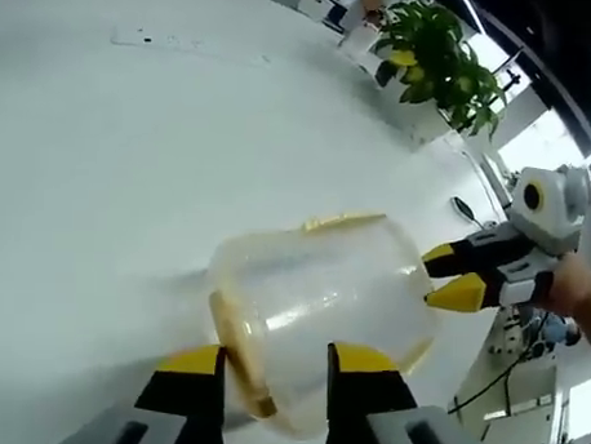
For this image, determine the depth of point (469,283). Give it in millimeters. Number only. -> 175
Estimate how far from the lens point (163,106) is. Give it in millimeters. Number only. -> 238
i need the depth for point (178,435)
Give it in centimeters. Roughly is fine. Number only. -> 5
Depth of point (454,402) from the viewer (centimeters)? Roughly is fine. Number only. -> 154
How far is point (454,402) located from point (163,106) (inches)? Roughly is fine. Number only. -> 97
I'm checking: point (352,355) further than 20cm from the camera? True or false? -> False.
